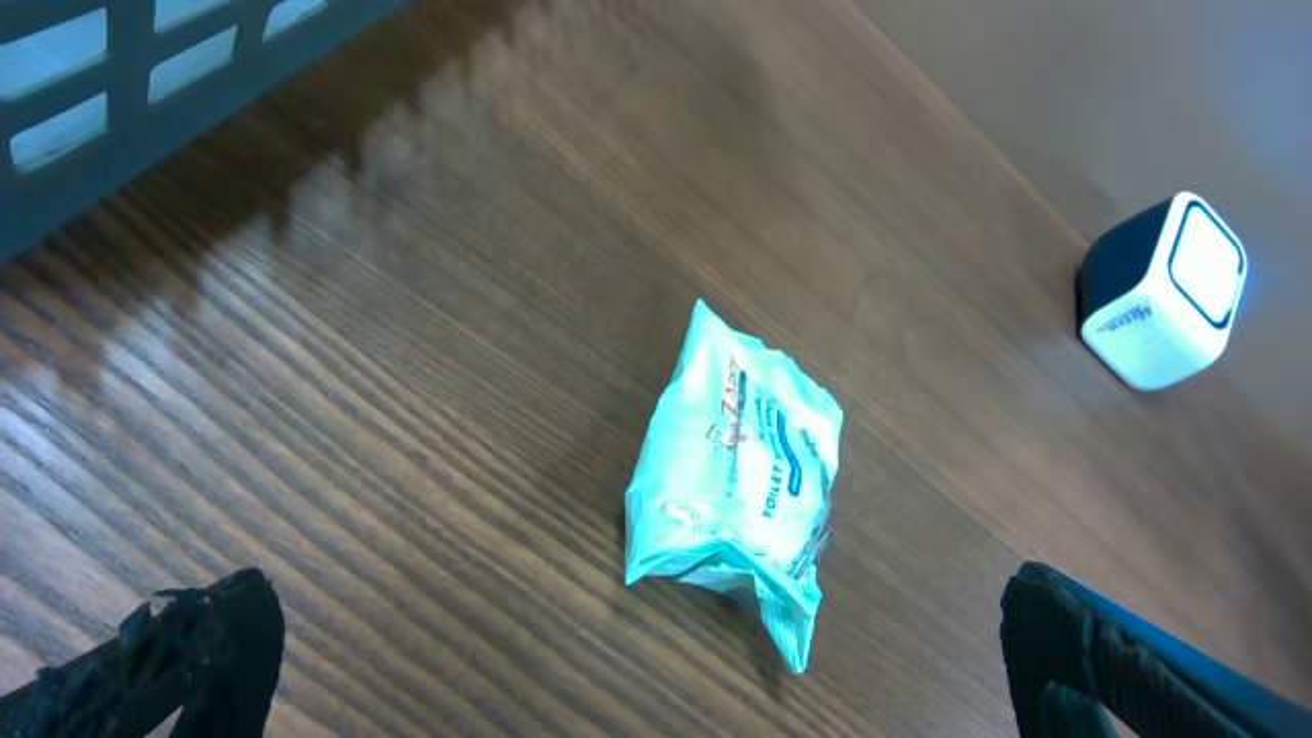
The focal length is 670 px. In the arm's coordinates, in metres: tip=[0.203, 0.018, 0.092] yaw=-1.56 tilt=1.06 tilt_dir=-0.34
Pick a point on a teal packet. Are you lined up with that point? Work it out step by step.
Teal packet: at (726, 499)
Where the gripper would land if it went straight down: (439, 664)
Gap right in the picture ≈ 0.074 m
Gap up in the picture ≈ 0.051 m
Picture right, in the arm's axes = (cos(yaw), sin(yaw)) = (cos(-1.56), sin(-1.56)) = (0.011, -1.000)
Picture up, in the arm's axes = (-sin(yaw), cos(yaw)) = (1.000, 0.011)
Move = gap right · picture right + gap up · picture up = 0.074 · (0.011, -1.000) + 0.051 · (1.000, 0.011) = (0.052, -0.073) m
Goal = tip + move = (0.203, 0.018) + (0.052, -0.073) = (0.255, -0.055) m
Distance to move = √(0.052² + (-0.073)²) = 0.090 m
Lined up (within 0.02 m)? 0.090 ≥ 0.02, so no
